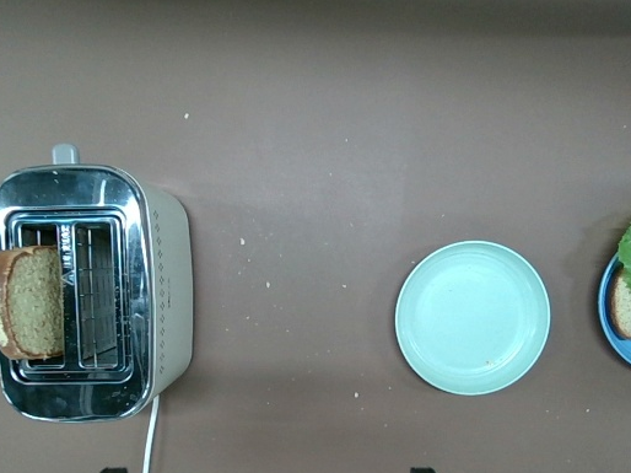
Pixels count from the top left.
Of the mint-green plate at pixel (473,310) and the slice, the more compact one in real life is the slice.
Left/right direction to push the slice to the mint-green plate at pixel (473,310): right.
the mint-green plate at pixel (473,310) is the destination; in depth from the camera, the slice goes farther
from the camera's view, the mint-green plate at pixel (473,310) is, relative to the toaster, on the right.
